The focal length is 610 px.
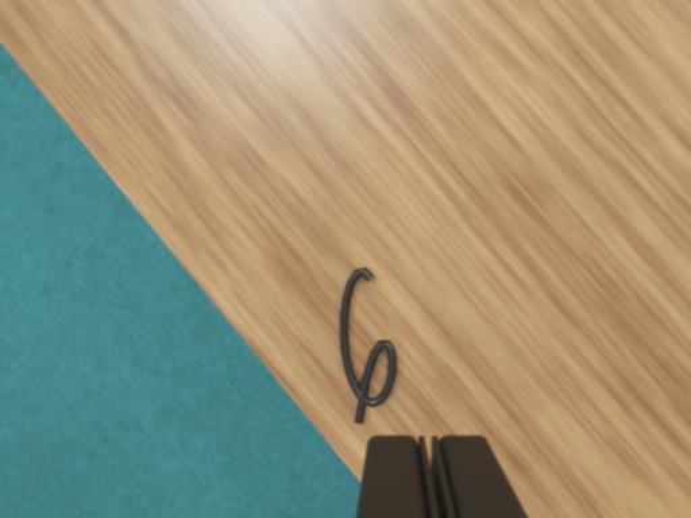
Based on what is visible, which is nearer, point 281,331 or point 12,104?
point 281,331

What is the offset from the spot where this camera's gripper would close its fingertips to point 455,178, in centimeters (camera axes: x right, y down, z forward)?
(5.6, -8.6, 28.4)

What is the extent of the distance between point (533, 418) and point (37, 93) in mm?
1592

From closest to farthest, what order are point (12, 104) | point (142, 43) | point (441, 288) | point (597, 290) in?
point (597, 290), point (441, 288), point (142, 43), point (12, 104)

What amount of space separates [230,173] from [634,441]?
314 millimetres

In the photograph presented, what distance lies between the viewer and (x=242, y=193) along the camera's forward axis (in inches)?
16.63

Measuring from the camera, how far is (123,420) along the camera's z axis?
65.88 inches

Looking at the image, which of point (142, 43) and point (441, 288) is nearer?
point (441, 288)

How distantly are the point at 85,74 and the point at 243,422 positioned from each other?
1.251m

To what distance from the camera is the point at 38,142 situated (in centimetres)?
160.1

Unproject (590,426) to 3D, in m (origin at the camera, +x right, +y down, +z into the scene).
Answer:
(0.153, 0.105, 0.380)

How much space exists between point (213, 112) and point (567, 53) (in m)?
0.229

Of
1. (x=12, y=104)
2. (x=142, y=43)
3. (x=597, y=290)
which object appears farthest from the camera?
(x=12, y=104)

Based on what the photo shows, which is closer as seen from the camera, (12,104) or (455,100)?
(455,100)

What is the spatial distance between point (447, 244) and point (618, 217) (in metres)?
0.101

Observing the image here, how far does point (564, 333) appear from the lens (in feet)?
1.231

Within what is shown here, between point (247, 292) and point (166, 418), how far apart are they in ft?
4.355

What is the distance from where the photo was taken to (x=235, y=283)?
1.430 feet

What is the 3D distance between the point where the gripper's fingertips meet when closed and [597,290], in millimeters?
304

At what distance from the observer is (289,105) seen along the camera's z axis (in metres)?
0.402

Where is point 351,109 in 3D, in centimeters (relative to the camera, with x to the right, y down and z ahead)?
(0.4, -9.6, 39.0)

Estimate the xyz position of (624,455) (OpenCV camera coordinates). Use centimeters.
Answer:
(17.3, 12.2, 37.7)

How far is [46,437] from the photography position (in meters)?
1.766

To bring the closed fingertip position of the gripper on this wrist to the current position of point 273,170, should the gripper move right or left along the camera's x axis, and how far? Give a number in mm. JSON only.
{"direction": "left", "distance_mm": 62}

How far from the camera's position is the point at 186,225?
1.442 feet

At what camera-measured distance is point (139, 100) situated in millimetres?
434
